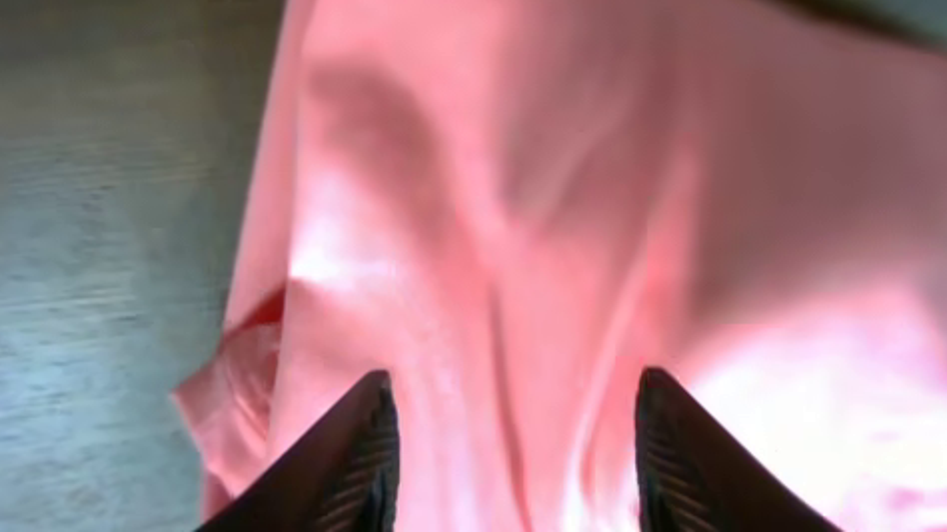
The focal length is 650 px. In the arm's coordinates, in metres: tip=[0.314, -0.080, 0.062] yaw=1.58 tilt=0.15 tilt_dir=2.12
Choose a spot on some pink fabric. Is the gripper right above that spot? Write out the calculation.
Pink fabric: at (682, 213)
Where the gripper would land: (482, 222)
Gap right in the image ~ 0.049 m
Gap up in the image ~ 0.000 m
Image right, in the arm's axes = (cos(yaw), sin(yaw)) = (cos(1.58), sin(1.58)) = (-0.009, 1.000)
Image up, in the arm's axes = (-sin(yaw), cos(yaw)) = (-1.000, -0.009)
Move = gap right * image right + gap up * image up = 0.049 * (-0.009, 1.000) + 0.000 * (-1.000, -0.009) = (0.000, 0.049) m
Target = tip + move = (0.314, -0.080) + (0.000, 0.049) = (0.314, -0.031) m
Length of the move = sqrt(0.000**2 + 0.049**2) = 0.049 m
Lined up (within 0.02 m)? 0.049 >= 0.02, so no
